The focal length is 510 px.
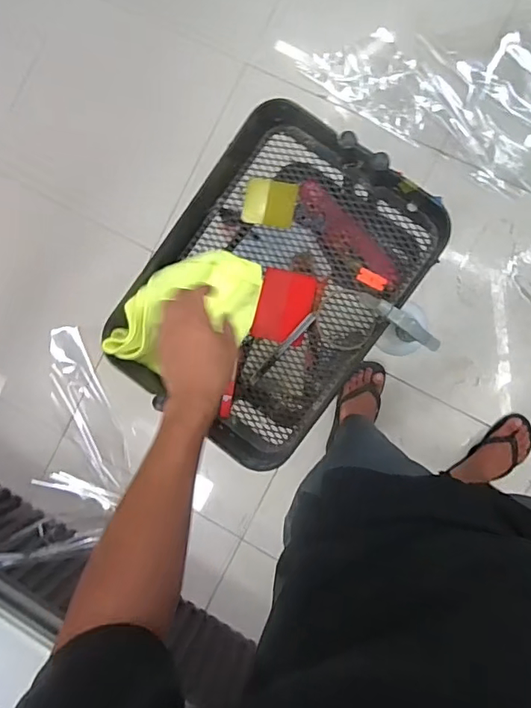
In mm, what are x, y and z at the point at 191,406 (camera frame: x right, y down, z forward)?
(-75, 51, 537)

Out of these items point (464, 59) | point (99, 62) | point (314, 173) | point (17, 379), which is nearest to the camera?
point (314, 173)

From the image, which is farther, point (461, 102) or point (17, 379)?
point (17, 379)

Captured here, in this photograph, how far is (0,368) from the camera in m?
1.611

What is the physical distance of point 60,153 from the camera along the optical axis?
1.514 m

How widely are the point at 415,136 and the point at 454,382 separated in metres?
0.673

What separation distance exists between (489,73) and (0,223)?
144.8 centimetres

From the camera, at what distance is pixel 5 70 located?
1468 mm

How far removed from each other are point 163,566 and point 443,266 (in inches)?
45.08

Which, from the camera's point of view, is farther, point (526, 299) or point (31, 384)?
point (31, 384)

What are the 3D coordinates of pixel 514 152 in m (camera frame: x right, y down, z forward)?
(0.654, -0.532, 1.279)

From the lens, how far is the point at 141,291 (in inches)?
27.10

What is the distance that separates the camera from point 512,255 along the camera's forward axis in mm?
1334

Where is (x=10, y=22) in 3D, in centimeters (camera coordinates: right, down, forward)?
(-74.0, -96.9, 143.1)

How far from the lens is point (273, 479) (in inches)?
58.71

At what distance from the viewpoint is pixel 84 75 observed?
1464mm

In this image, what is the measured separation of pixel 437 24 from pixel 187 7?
0.715 m

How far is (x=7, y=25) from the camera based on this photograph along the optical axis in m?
1.437

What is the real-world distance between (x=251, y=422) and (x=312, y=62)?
1.100 m

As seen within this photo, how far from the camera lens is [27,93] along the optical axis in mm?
1486

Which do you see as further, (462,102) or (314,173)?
(462,102)

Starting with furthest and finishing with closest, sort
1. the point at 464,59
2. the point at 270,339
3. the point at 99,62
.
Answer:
1. the point at 99,62
2. the point at 464,59
3. the point at 270,339

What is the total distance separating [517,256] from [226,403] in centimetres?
99.0
